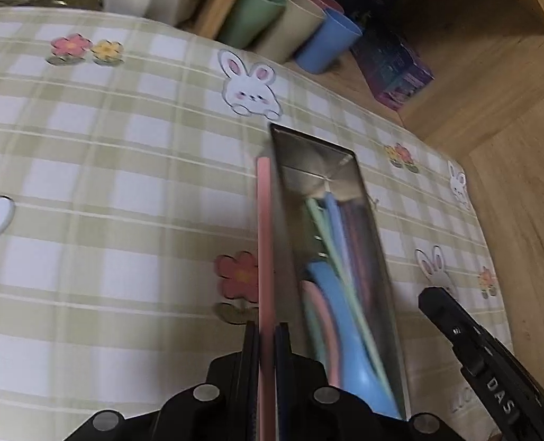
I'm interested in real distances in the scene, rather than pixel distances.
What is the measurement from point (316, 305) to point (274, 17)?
0.355m

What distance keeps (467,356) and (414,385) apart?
15.2cm

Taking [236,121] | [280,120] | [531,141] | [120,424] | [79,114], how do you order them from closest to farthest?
1. [120,424]
2. [79,114]
3. [236,121]
4. [280,120]
5. [531,141]

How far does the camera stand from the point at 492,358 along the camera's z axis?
0.125 metres

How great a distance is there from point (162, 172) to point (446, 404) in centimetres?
36.1

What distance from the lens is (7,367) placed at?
4.72 inches

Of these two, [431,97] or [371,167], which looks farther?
[431,97]

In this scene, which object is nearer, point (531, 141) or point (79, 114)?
point (79, 114)

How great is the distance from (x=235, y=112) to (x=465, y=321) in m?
0.268

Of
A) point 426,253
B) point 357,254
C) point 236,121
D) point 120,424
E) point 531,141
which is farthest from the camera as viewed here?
point 531,141

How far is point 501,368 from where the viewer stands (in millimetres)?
117

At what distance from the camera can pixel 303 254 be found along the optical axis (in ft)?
0.870

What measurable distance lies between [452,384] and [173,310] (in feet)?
1.029

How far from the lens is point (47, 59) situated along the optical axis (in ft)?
0.737

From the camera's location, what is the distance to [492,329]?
1.306ft

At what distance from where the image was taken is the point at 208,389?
0.253 feet

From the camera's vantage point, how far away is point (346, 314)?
222 millimetres

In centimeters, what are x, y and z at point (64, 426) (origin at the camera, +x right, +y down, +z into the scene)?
(-11.2, 10.8, 12.2)

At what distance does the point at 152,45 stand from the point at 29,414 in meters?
0.337

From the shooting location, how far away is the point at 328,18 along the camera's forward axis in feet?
1.328

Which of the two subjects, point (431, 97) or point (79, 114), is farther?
point (431, 97)

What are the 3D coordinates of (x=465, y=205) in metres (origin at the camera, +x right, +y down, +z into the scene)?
(0.363, -0.034, 0.534)

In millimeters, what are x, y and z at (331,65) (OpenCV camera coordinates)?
(111, -291, 552)
